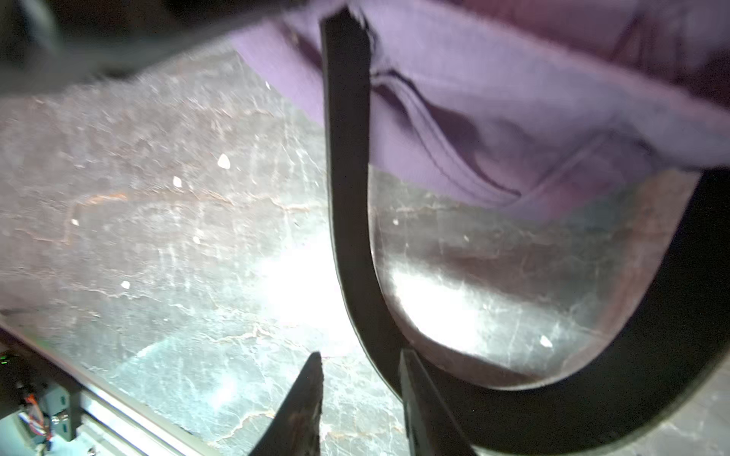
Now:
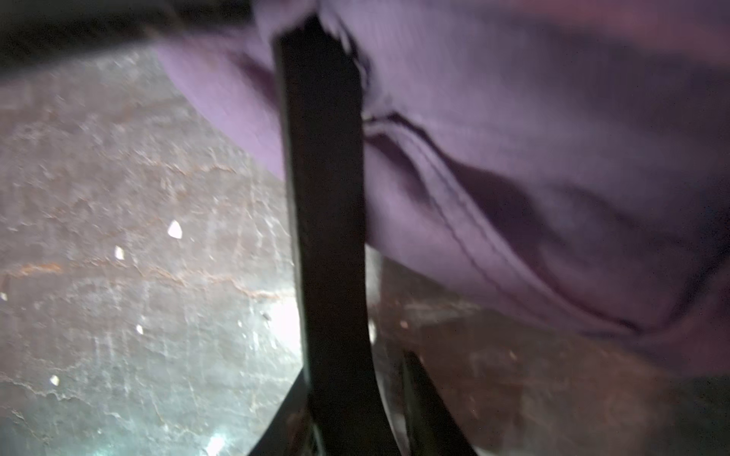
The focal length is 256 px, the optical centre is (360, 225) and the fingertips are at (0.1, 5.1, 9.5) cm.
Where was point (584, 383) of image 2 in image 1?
[509, 253]
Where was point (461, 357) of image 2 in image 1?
[433, 242]
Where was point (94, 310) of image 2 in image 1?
[157, 227]
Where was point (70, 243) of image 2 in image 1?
[133, 176]
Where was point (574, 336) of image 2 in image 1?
[504, 222]
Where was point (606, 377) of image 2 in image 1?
[522, 248]
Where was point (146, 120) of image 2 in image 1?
[197, 73]
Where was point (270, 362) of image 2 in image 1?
[301, 256]
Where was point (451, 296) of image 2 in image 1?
[428, 201]
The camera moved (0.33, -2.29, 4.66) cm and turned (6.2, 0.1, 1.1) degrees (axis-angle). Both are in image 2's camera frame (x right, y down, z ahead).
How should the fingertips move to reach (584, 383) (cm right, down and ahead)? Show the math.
Match in image 1: (509, 253)
Lens distortion: small
Corrected for the turn = (509, 253) rotated by (-6.2, -0.1, -1.1) degrees = (512, 278)
Disparity in y = 278 − 383 = -105 px
Pixels from centre = 278 − 225 = 53 px
Depth = (focal length × move down − pixels from centre × move ahead) ÷ disparity = (256 × (-2.29) − 53 × 4.66) ÷ (-105) = (-586.24 − 246.98) ÷ (-105) = -833.22 ÷ (-105) = 7.9 cm
Right of the camera ≈ 7.0 cm
Down from the camera ≈ 4.6 cm
From the fingertips = (right, down, depth) − fingertips = (7.0, 4.6, 7.9) − (0.1, 5.1, 9.5) = (6.9, -0.5, -1.6) cm
If I closed now, would that point be between the fingertips? no
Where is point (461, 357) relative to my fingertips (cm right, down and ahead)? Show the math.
Match in image 1: (433, 242)
Lens distortion: small
Corrected for the turn = (433, 242) rotated by (-6.2, -0.1, -1.1) degrees = (434, 269)
Disparity in y = 269 − 357 = -88 px
Pixels from centre = 269 − 225 = 44 px
Depth = (focal length × move down − pixels from centre × move ahead) ÷ disparity = (256 × (-2.29) − 44 × 4.66) ÷ (-88) = (-586.24 − 205.04) ÷ (-88) = -791.28 ÷ (-88) = 9.0 cm
Right of the camera ≈ 3.6 cm
Down from the camera ≈ 4.3 cm
From the fingertips = (right, down, depth) − fingertips = (3.6, 4.3, 9.0) − (0.1, 5.1, 9.5) = (3.5, -0.8, -0.5) cm
If I closed now, would that point be between the fingertips? maybe
